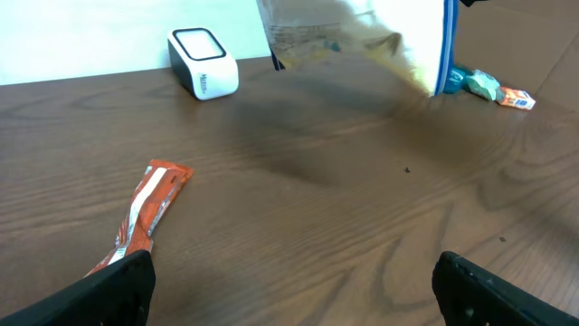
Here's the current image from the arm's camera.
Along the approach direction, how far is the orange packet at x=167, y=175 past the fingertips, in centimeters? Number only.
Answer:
24
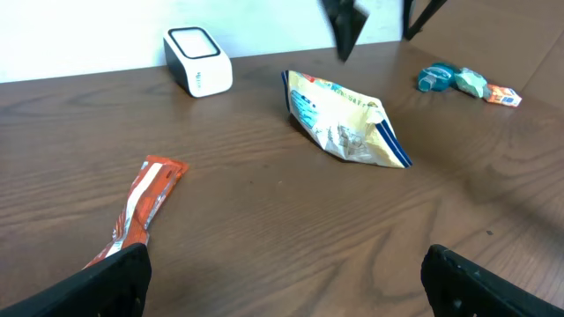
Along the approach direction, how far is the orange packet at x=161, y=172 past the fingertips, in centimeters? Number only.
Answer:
24
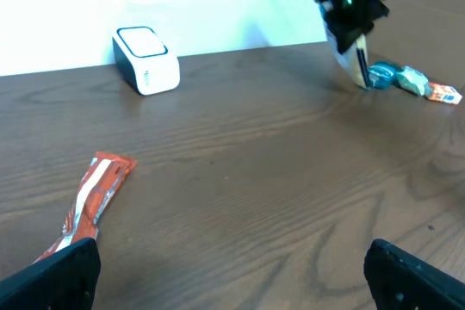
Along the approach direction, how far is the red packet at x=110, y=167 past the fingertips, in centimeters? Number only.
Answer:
24
